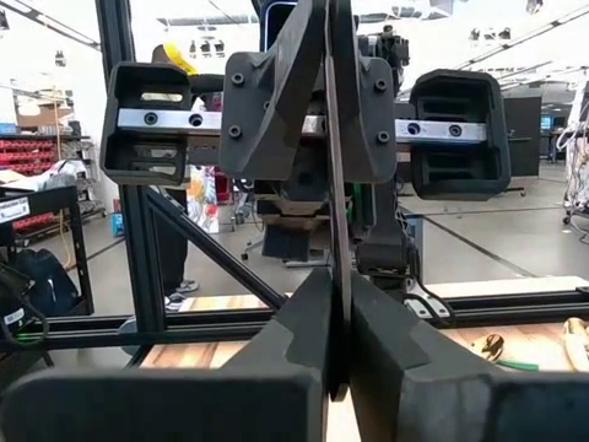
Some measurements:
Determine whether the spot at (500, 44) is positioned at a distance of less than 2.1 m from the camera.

no

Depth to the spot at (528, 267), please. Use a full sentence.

From the viewpoint of this photo, the spot at (528, 267) is 2.84 m away.

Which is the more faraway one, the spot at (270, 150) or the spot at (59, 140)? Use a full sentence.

Between the spot at (59, 140) and the spot at (270, 150), the one that lies farther from the camera is the spot at (59, 140).

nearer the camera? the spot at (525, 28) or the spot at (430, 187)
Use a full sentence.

Looking at the spot at (525, 28) and the spot at (430, 187), the camera sits closer to the spot at (430, 187).

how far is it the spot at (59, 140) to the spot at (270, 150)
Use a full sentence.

The actual distance between the spot at (59, 140) and the spot at (270, 150) is close to 5.29 m.

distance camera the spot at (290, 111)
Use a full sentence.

The image puts the spot at (290, 111) at a depth of 0.13 m.

